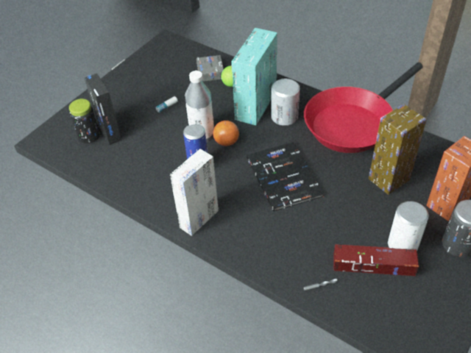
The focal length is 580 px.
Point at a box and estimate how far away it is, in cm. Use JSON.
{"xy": [255, 75], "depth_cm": 146.7}
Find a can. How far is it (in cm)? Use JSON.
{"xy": [408, 226], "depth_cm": 121.0}
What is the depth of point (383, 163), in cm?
137.1
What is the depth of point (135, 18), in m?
3.571
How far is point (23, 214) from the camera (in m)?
2.568
